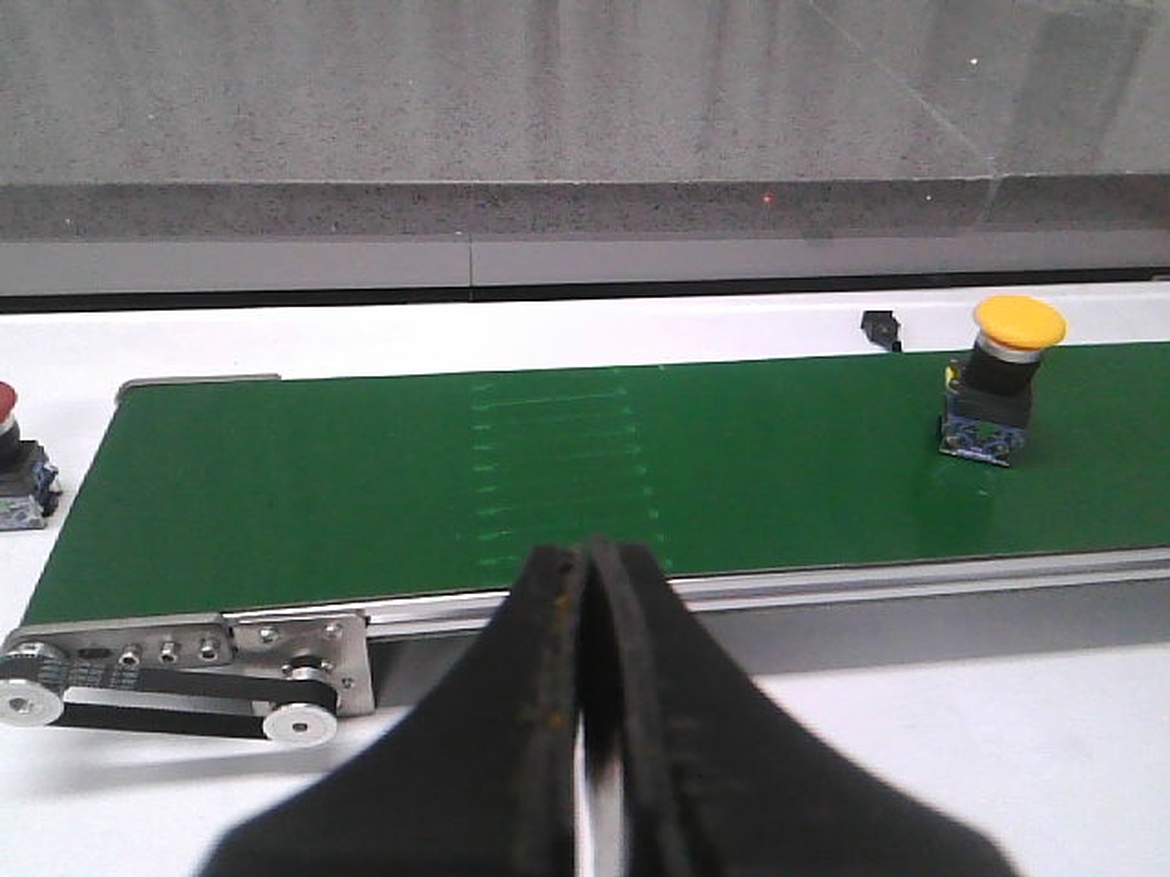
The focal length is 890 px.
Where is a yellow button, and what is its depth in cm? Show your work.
Location: (1017, 320)
Endpoints: (978, 323), (1064, 323)
Apparent span = 1064 - 978 = 86 px
True span ~ 3.7 cm
Distance = focal length * true span / apparent span = 890 * 3.7 / 86 = 38.3 cm
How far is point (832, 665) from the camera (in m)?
0.422
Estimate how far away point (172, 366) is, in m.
0.582
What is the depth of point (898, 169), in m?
0.635
